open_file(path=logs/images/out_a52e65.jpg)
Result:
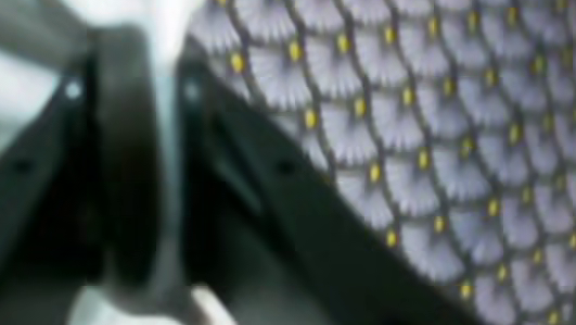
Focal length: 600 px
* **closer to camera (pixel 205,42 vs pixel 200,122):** pixel 200,122
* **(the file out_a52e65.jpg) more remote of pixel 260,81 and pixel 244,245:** pixel 260,81
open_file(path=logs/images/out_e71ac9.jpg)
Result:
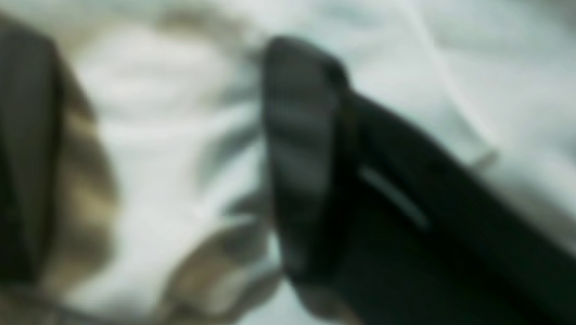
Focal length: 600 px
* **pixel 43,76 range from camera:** 9.3 centimeters
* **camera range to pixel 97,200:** 10.2 centimeters
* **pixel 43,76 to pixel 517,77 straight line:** 8.3 centimeters
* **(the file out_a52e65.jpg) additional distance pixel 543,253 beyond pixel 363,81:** 4.4 centimeters
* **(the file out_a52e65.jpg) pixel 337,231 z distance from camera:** 7.5 centimeters
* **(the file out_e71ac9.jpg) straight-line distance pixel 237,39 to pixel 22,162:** 4.3 centimeters
